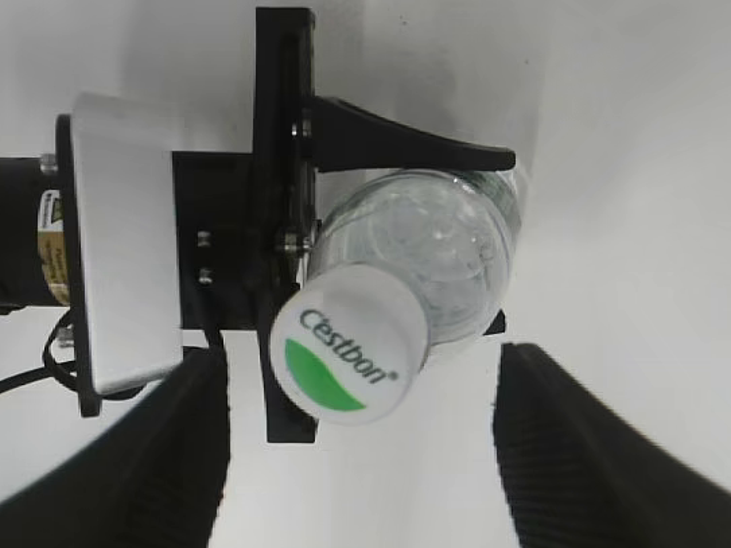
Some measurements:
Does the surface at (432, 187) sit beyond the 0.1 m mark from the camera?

yes

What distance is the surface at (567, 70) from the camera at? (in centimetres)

27.1 cm

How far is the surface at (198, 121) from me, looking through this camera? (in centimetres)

32.5 cm

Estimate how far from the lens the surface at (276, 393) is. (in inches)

9.8 in

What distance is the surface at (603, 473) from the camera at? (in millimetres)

78 mm

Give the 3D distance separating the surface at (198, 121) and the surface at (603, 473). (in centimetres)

28.7 cm

